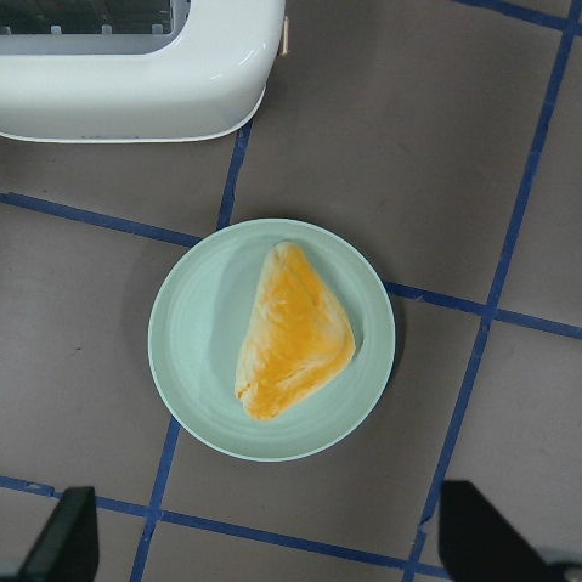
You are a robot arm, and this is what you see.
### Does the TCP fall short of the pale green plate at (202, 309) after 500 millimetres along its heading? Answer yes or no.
no

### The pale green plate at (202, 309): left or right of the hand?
left

